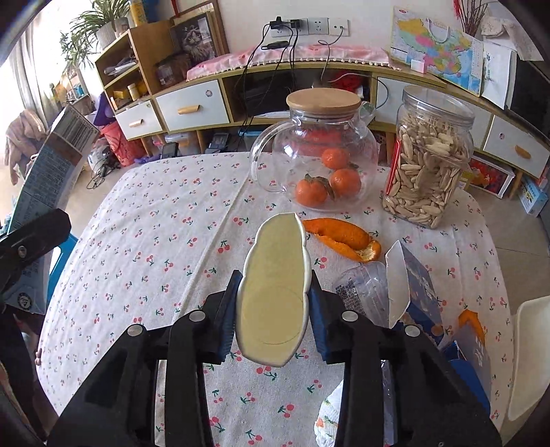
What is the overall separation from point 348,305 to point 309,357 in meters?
0.067

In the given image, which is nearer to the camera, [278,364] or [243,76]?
[278,364]

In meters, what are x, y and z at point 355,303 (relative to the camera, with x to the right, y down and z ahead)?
(0.056, 0.055, 0.134)

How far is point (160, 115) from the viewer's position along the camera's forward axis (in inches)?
32.56

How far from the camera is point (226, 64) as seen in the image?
24.90 inches

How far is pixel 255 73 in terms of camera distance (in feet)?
2.148

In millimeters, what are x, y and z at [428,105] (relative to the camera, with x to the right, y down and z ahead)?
(140, -109, 132)

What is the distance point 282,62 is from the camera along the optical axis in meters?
0.565

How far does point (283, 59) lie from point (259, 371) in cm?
80.3

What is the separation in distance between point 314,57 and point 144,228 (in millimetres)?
691

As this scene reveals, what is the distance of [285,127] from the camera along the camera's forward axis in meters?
0.206

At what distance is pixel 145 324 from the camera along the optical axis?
0.624 ft

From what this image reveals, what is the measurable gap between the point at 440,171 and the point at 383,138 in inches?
26.12

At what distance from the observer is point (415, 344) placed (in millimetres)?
56

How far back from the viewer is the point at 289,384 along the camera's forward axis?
0.145m

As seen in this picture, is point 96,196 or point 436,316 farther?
point 96,196

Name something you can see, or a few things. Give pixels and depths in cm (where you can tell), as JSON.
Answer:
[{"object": "seed jar", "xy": [430, 165], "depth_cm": 16.7}, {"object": "crushed clear bottle", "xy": [364, 289]}, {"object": "crumpled tissue", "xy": [330, 423]}, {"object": "white paper cup", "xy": [275, 292], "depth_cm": 10.1}, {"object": "dark blue carton", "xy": [419, 292], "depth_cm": 12.6}]
